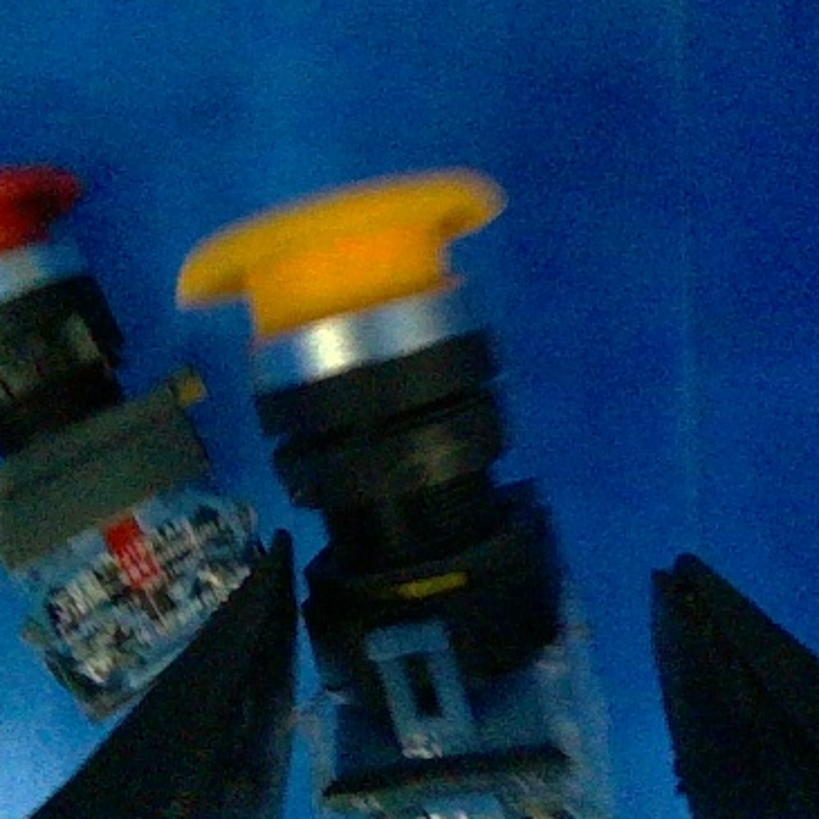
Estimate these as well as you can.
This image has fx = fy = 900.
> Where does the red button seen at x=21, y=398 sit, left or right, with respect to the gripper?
Left.
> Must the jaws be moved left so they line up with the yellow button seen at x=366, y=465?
Yes.
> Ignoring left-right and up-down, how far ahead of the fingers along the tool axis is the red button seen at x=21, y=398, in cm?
2.8 centimeters.
